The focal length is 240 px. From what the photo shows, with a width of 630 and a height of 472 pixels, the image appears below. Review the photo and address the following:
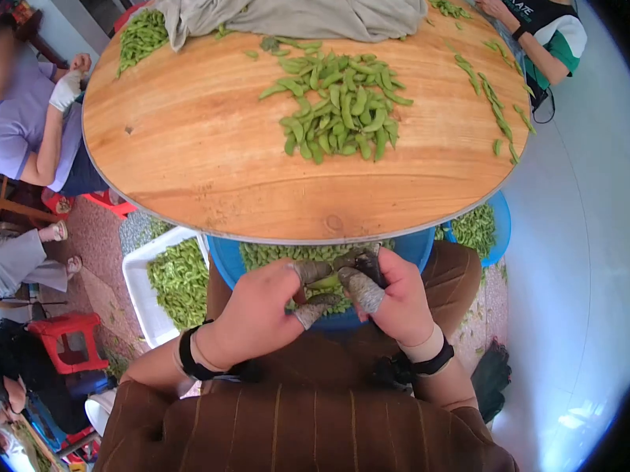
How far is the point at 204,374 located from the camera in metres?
0.215

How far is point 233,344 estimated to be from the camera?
199 mm

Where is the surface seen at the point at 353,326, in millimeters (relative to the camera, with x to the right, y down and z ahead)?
(56, 128, 327)

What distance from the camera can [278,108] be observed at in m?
0.292

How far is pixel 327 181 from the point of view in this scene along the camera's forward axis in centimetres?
28.0

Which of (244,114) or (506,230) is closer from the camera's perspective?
(244,114)

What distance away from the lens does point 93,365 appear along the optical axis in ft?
2.913

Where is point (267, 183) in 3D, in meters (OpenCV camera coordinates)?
(-0.055, -0.062, 0.278)

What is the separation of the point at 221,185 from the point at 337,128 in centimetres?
15.7

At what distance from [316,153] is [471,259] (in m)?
0.388

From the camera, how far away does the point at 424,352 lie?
223mm

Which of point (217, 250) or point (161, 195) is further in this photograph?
point (217, 250)

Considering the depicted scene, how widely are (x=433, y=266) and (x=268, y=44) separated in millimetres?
515

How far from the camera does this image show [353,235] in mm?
273

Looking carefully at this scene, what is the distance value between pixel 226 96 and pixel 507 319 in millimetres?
1615

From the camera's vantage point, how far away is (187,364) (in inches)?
8.28

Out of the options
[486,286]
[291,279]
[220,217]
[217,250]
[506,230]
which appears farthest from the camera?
[486,286]

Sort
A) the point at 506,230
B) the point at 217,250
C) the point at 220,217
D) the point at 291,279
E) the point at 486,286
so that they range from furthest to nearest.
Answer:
the point at 486,286 → the point at 506,230 → the point at 217,250 → the point at 220,217 → the point at 291,279

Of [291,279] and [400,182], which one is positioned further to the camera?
[400,182]

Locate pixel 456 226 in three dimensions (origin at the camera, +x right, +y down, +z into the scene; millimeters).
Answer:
(608, -37, 912)

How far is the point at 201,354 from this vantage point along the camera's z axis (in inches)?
8.08

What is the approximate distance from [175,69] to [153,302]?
0.831 metres

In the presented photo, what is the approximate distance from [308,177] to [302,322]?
16.3 cm
